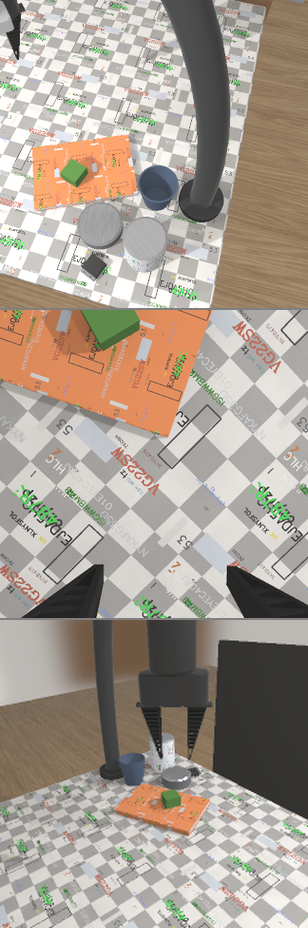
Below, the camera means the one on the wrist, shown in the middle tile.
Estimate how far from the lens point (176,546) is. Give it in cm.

34.8 cm.

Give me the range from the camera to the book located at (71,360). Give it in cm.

31.1 cm.

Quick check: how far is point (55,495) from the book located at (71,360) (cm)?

13.2 cm.

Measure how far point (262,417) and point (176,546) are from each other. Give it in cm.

15.7 cm.

